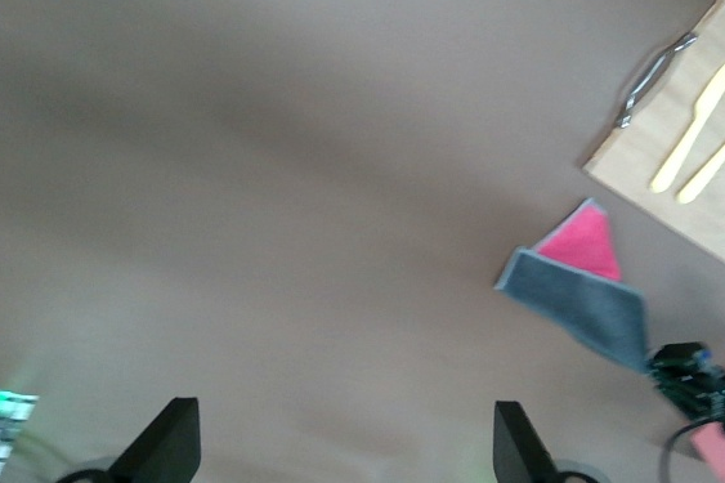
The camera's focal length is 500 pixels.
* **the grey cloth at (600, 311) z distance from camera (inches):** 26.6
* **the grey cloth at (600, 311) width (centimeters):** 8.8
